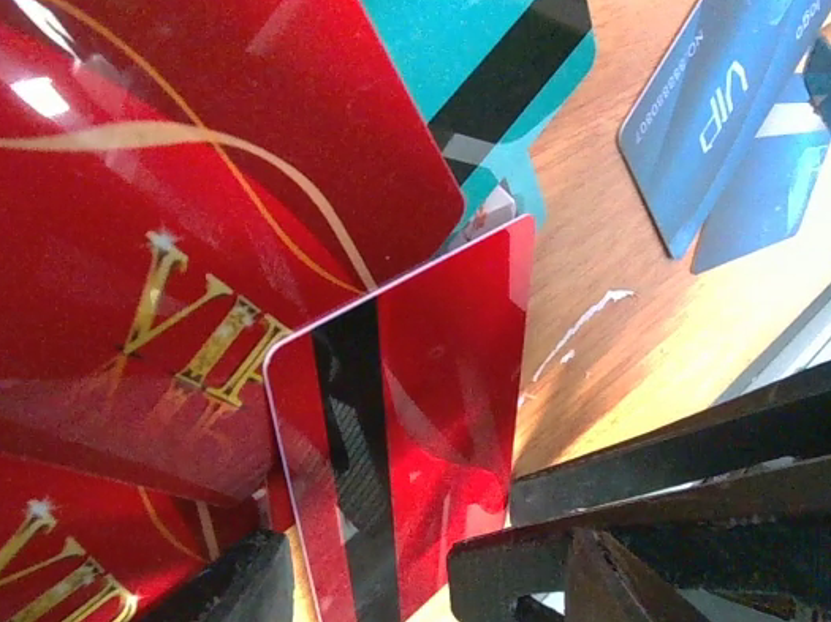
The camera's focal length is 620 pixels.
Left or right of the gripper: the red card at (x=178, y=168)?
Left

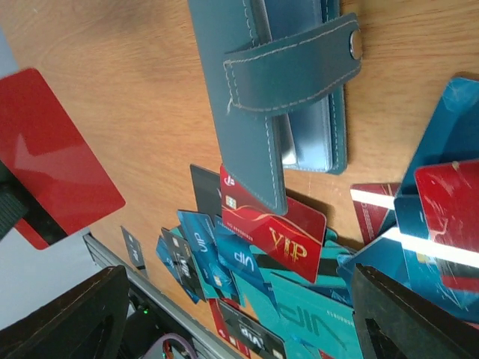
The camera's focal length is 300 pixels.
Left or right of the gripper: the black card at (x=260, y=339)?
Right

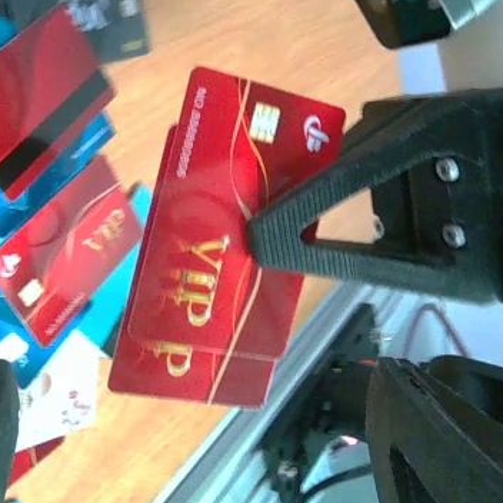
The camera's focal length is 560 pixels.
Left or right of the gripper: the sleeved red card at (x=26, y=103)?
Left

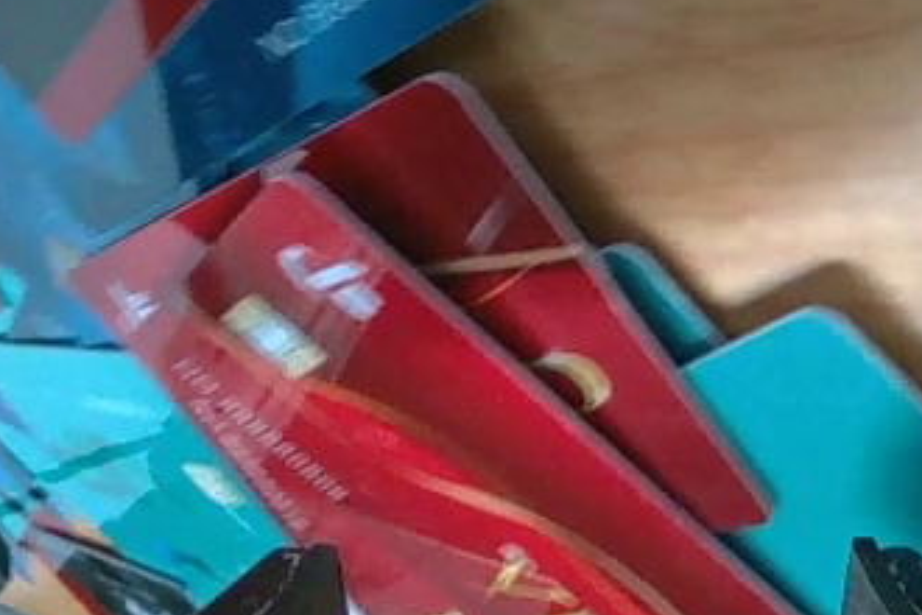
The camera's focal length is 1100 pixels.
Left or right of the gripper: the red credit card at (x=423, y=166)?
Left

